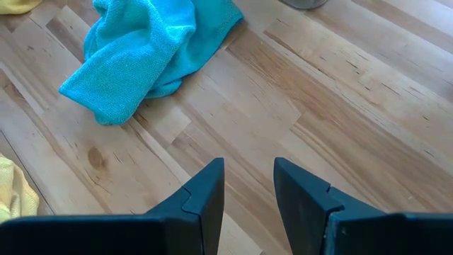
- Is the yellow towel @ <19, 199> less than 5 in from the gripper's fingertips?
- no
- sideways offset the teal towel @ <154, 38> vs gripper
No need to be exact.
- 0.09 m left
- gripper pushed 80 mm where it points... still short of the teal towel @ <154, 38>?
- yes
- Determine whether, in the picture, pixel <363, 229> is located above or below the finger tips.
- below
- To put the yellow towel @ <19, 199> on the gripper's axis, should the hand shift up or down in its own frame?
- down
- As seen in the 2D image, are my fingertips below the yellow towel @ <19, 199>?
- no
